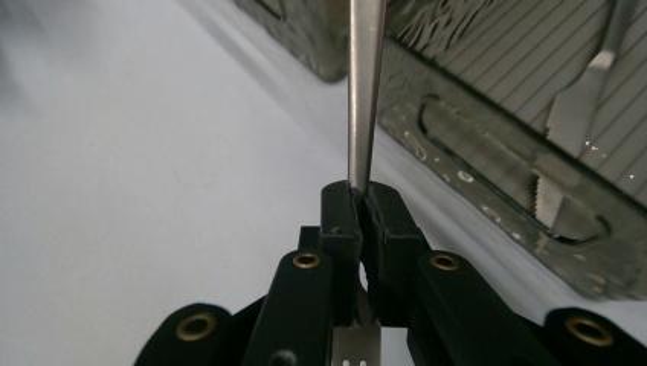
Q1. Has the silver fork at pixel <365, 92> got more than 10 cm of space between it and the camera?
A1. no

